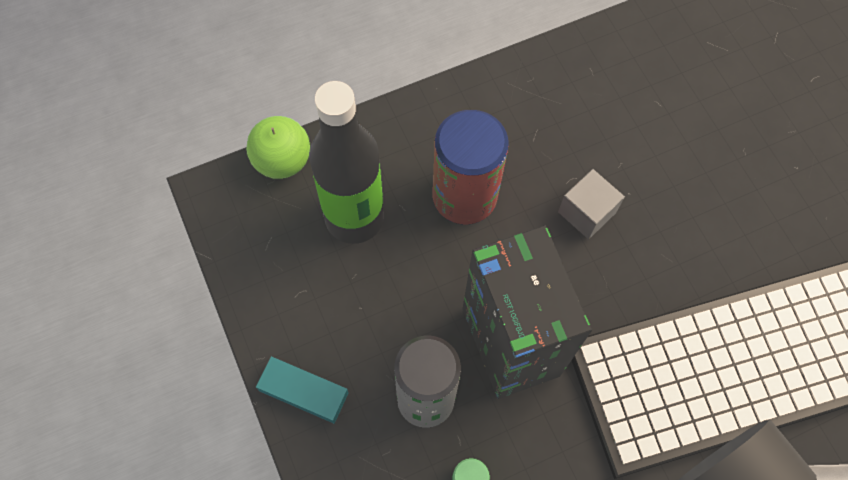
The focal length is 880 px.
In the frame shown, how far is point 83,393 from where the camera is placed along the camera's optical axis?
1.42m

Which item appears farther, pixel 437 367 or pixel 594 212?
pixel 594 212

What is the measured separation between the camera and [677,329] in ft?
2.72

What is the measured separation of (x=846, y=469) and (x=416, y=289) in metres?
0.43

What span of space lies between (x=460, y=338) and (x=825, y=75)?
1.631 ft

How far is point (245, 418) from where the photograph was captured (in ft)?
4.62

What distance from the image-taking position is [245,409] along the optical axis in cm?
141.3

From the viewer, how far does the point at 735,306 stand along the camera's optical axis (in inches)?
32.88

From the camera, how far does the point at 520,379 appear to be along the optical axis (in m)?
0.76

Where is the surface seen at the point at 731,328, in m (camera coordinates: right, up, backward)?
(0.291, -0.084, -0.827)

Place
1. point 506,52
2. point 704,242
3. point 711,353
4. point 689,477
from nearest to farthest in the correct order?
point 689,477 < point 711,353 < point 704,242 < point 506,52

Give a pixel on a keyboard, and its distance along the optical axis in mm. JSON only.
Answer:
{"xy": [718, 369], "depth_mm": 816}

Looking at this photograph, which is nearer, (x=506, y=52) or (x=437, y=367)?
(x=437, y=367)

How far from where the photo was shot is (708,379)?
809 mm

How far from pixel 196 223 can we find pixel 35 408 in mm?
722

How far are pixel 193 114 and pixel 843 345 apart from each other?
1.18m

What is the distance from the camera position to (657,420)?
2.608ft

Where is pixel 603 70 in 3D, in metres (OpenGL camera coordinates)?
(0.195, 0.184, -0.950)

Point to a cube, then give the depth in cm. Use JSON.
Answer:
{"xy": [590, 204], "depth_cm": 84.6}
